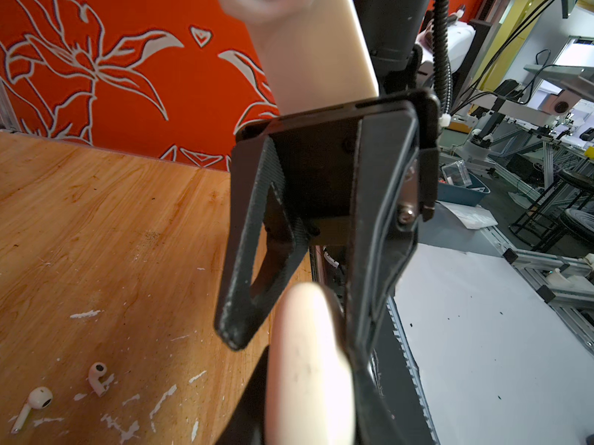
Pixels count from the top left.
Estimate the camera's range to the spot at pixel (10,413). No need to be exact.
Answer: Roughly 24 centimeters from the viewpoint.
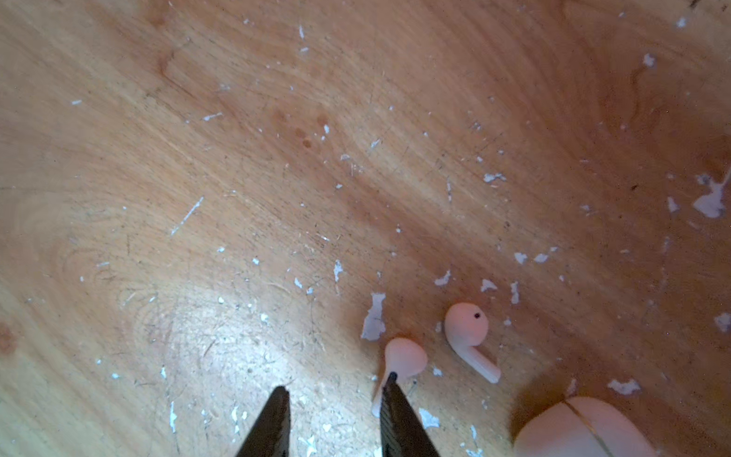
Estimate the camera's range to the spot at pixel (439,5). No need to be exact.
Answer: Roughly 14 centimeters from the viewpoint.
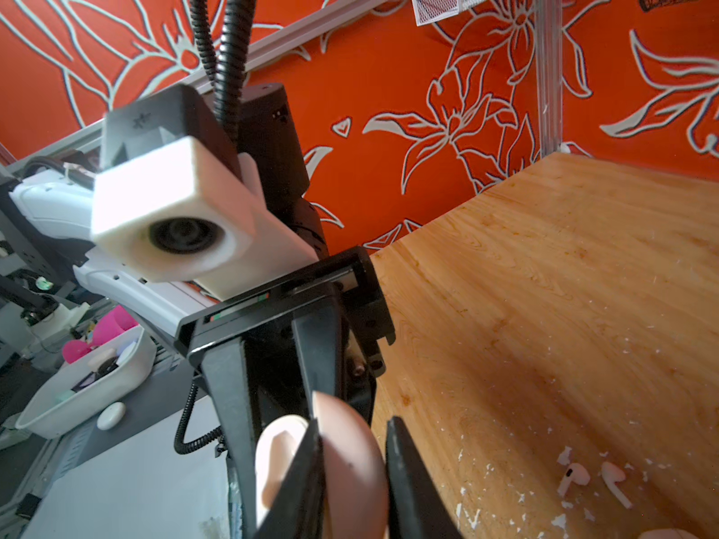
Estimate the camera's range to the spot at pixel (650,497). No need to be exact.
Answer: Roughly 26 centimeters from the viewpoint.
